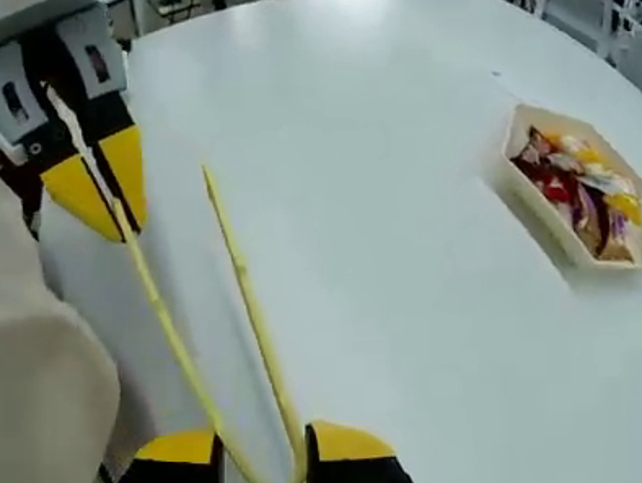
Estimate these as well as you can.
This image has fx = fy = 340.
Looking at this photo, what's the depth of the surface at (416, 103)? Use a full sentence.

The surface at (416, 103) sits 35 centimetres from the camera.

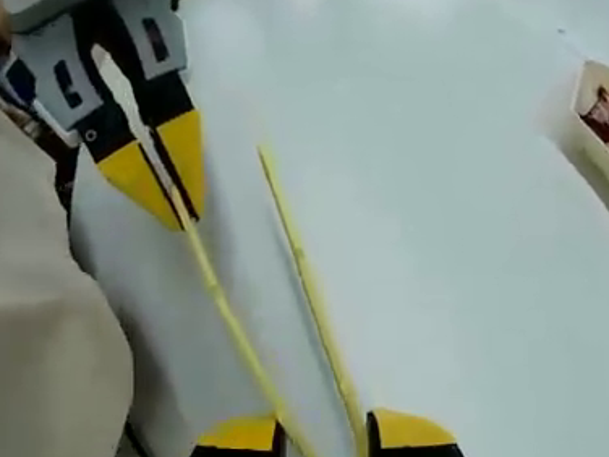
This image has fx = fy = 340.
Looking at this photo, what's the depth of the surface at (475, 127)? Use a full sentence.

The surface at (475, 127) sits 22 centimetres from the camera.

